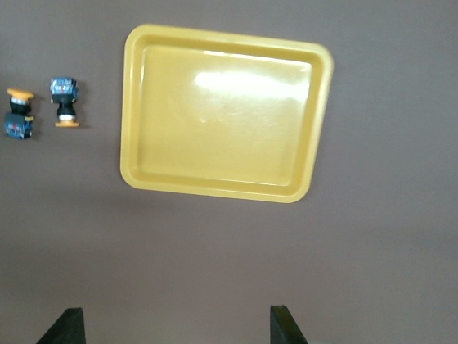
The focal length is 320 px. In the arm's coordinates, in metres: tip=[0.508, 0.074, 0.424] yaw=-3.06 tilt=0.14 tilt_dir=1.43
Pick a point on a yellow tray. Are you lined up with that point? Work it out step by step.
Yellow tray: pixel (222, 110)
Going straight down, the gripper lands at: (197, 169)
Gap right in the picture ≈ 0.046 m
Gap up in the picture ≈ 0.103 m
Picture right, in the arm's axes = (cos(yaw), sin(yaw)) = (cos(-3.06), sin(-3.06)) = (-0.997, -0.082)
Picture up, in the arm's axes = (-sin(yaw), cos(yaw)) = (0.082, -0.997)
Move = gap right * picture right + gap up * picture up = 0.046 * (-0.997, -0.082) + 0.103 * (0.082, -0.997) = (-0.037, -0.106) m
Goal = tip + move = (0.508, 0.074) + (-0.037, -0.106) = (0.471, -0.032) m
Length of the move = sqrt((-0.037)^2 + (-0.106)^2) = 0.112 m
Lined up (within 0.02 m)? 0.112 >= 0.02, so no
